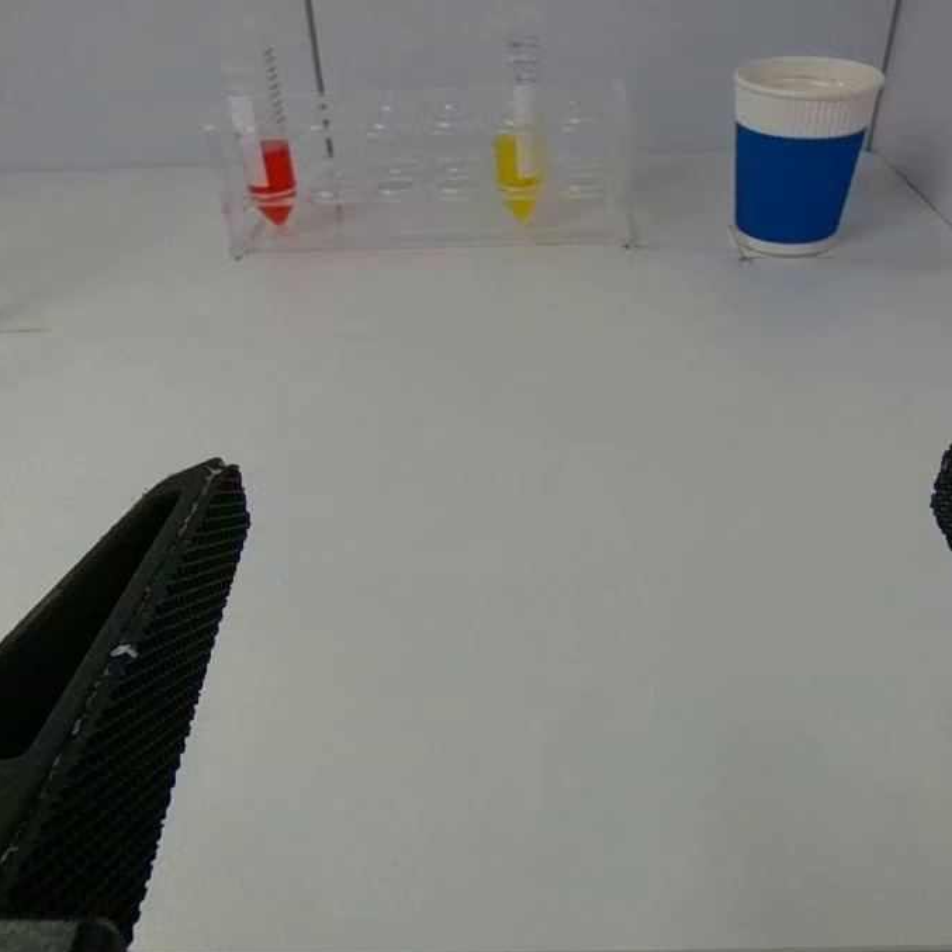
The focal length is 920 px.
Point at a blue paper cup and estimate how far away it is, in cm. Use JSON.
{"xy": [803, 93], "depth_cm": 45.6}
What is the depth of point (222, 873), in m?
0.23
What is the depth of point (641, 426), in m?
0.39
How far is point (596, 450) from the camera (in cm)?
37.2
